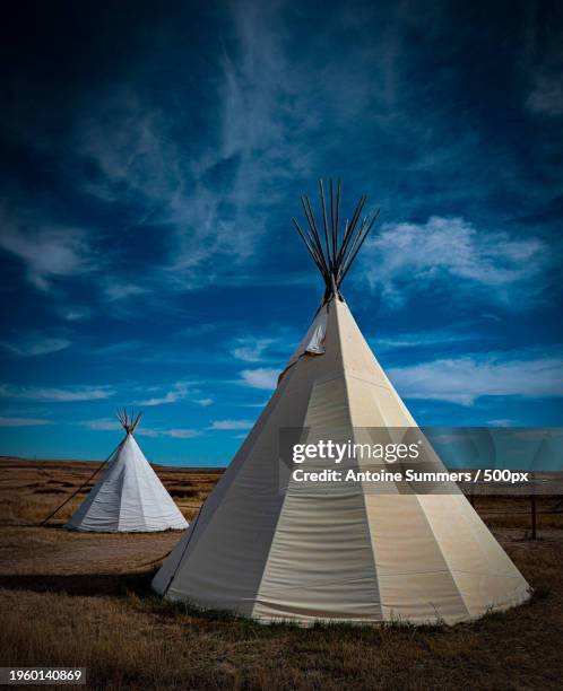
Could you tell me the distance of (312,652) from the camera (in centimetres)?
462

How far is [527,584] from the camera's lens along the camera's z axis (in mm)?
6906

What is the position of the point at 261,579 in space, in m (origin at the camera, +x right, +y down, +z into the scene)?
(-0.22, 2.59, 5.46)

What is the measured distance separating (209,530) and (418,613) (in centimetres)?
267

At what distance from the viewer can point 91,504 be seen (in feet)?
53.4

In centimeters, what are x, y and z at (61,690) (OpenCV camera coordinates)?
(-168, 264, 377)

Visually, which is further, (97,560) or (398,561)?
(97,560)

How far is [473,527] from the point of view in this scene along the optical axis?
6609 millimetres

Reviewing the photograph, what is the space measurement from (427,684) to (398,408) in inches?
154

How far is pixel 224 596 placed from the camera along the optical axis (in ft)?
18.3

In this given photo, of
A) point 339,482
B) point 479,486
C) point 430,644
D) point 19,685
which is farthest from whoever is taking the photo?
point 479,486

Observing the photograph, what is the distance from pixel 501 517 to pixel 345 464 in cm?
1729

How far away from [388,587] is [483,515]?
61.9 feet

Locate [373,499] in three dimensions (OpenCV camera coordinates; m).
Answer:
(1.10, 1.83, 5.86)

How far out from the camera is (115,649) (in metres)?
4.49

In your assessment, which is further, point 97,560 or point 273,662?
point 97,560

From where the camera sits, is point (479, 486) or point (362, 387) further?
point (479, 486)

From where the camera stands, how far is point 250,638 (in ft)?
16.1

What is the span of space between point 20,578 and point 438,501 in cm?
685

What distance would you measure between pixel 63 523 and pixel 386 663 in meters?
16.4

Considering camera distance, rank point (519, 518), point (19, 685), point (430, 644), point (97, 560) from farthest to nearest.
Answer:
point (519, 518) → point (97, 560) → point (430, 644) → point (19, 685)

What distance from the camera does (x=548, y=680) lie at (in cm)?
419

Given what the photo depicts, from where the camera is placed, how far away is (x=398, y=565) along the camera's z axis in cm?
544
